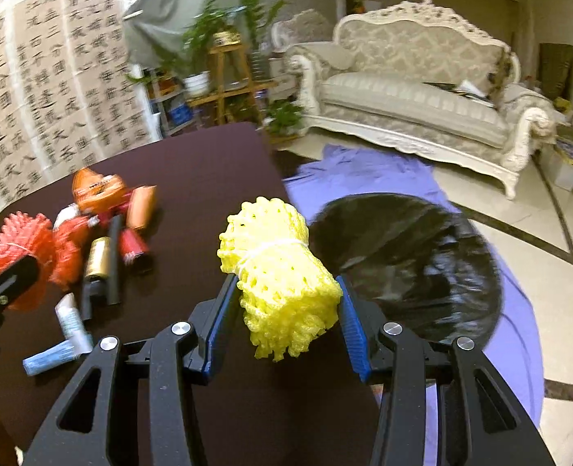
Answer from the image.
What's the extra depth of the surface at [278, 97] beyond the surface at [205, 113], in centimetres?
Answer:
83.7
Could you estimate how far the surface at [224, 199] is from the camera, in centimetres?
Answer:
26.5
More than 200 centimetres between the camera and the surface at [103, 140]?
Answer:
No.
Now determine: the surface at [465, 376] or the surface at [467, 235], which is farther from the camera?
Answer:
surface at [467, 235]
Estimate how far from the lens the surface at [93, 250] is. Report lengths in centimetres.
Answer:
19.0
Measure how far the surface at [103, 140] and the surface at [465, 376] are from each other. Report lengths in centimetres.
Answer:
138.5
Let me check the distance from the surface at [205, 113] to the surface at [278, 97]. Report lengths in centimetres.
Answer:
114.0
